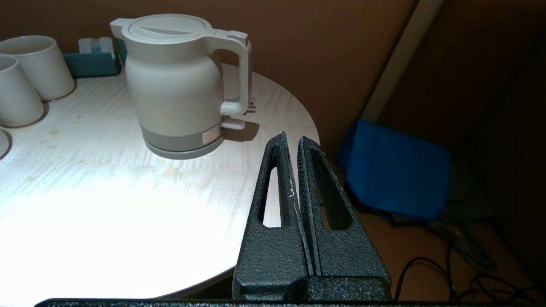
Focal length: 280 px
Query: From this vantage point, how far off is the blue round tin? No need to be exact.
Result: Not in frame
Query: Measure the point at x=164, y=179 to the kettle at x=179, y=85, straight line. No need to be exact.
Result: 13 centimetres
